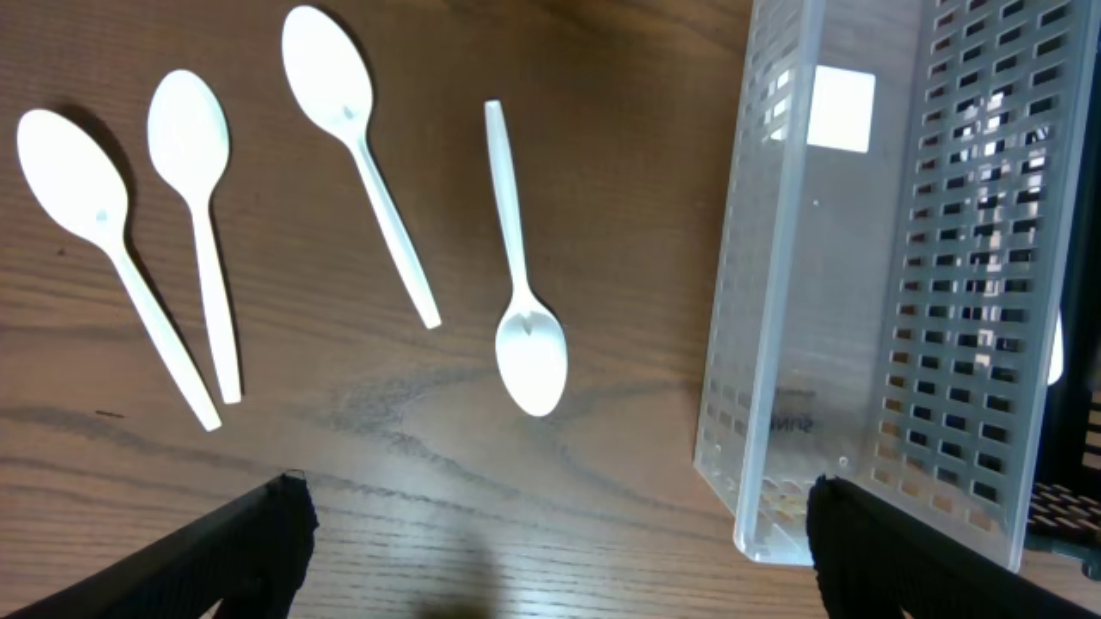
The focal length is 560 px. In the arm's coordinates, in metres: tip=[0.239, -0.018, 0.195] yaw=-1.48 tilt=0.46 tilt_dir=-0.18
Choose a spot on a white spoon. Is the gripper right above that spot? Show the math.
White spoon: at (534, 360)
Going straight down, the gripper lands at: (502, 368)
Offset right in the image ≈ 0.018 m
Offset up in the image ≈ 0.005 m
Image right, in the arm's axes = (cos(yaw), sin(yaw)) = (cos(-1.48), sin(-1.48)) = (0.091, -0.996)
Image up, in the arm's axes = (-sin(yaw), cos(yaw)) = (0.996, 0.091)
Move = offset right × image right + offset up × image up = 0.018 × (0.091, -0.996) + 0.005 × (0.996, 0.091) = (0.007, -0.017) m
Target = tip + move = (0.239, -0.018) + (0.007, -0.017) = (0.246, -0.035) m
Distance to move = √(0.007² + (-0.017)²) = 0.018 m
Lined up (within 0.02 m)? 0.018 < 0.02, so yes
